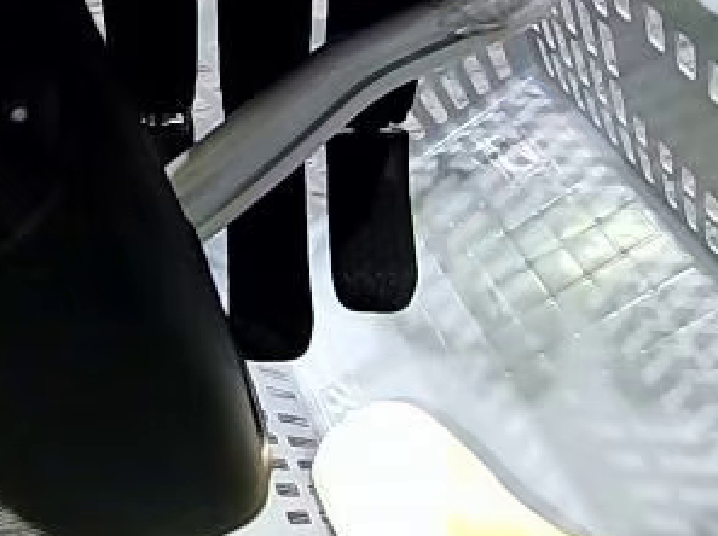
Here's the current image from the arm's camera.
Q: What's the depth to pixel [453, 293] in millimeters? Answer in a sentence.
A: I'd estimate 442 mm.
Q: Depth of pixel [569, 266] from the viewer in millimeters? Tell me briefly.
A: About 417 mm from the camera.
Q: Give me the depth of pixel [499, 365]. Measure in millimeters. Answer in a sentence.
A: It's about 424 mm away.
